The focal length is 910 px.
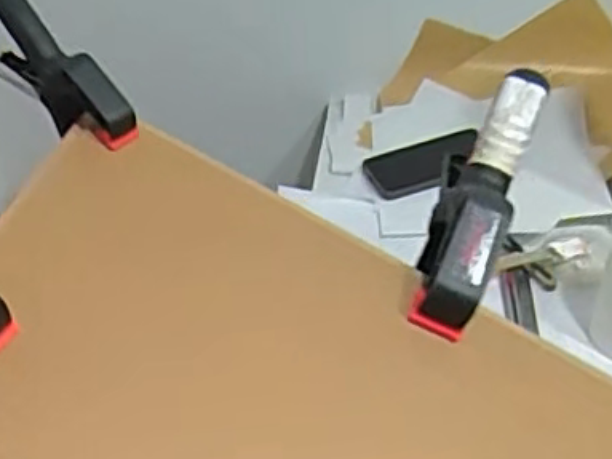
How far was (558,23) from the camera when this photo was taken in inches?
47.27

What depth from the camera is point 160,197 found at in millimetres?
474

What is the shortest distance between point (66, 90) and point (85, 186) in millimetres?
52

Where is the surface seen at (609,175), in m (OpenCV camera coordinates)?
(0.362, -0.063, 1.121)

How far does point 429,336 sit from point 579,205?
633 millimetres

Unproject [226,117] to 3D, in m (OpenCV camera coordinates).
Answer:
(-0.117, -0.161, 1.335)

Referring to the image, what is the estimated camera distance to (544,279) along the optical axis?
1020 mm

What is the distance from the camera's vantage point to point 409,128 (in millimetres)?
1214

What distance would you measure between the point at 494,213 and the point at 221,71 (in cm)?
79.6

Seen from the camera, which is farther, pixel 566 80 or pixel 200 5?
pixel 566 80

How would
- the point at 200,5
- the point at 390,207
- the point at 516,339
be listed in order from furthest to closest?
the point at 390,207, the point at 200,5, the point at 516,339

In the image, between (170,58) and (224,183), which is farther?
(170,58)

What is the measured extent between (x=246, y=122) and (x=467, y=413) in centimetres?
91.5

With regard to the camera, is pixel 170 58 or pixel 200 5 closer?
pixel 200 5

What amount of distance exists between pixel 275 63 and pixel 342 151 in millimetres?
162

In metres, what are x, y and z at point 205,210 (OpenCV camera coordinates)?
(-0.053, -0.010, 0.474)

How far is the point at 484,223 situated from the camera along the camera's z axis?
18.49 inches

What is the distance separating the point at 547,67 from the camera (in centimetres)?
119.9

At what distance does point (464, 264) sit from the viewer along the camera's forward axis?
0.461m

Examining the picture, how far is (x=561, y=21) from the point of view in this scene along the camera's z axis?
119.4 centimetres

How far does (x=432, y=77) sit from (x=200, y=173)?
0.812 metres

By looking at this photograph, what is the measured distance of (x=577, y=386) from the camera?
462 millimetres

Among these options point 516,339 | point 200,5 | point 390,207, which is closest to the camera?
point 516,339
